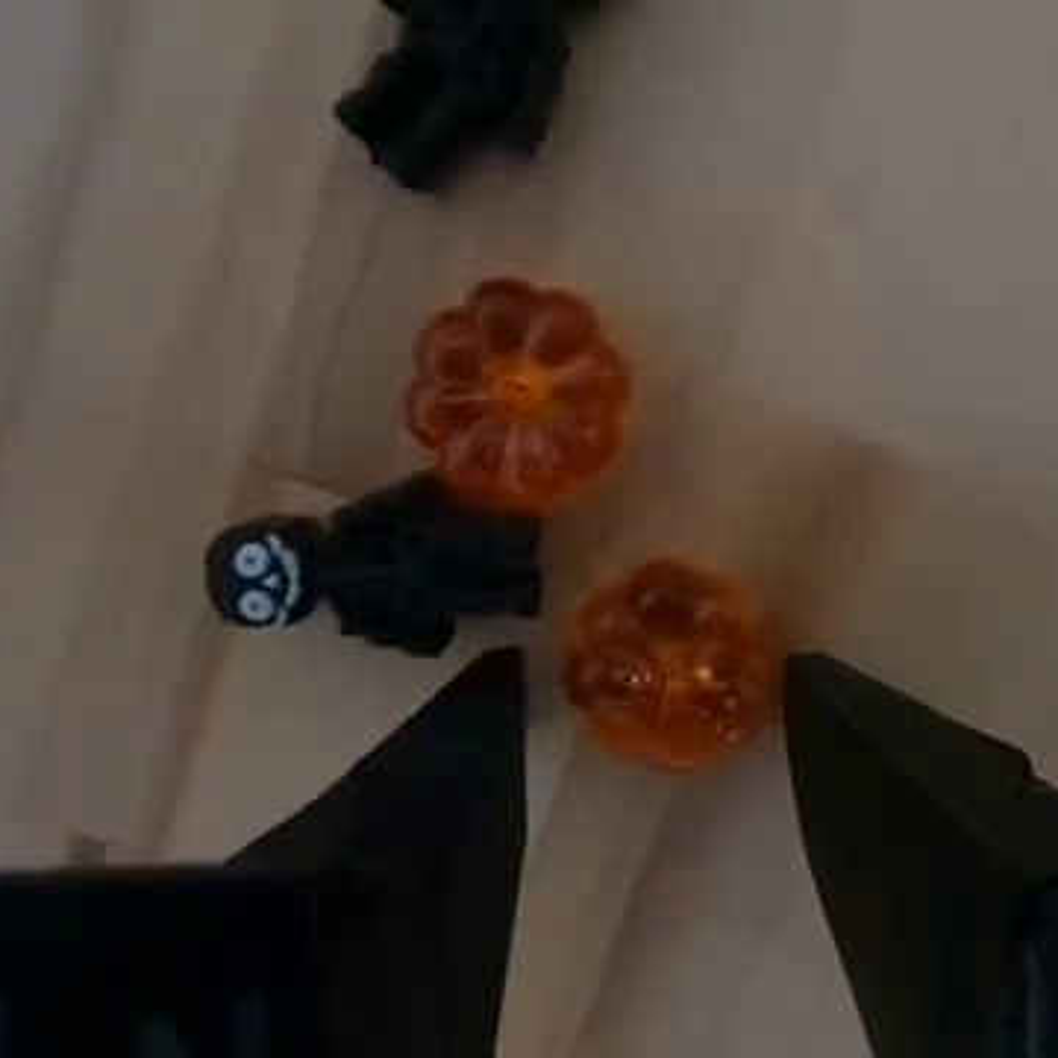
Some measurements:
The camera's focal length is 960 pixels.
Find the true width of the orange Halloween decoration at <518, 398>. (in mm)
21
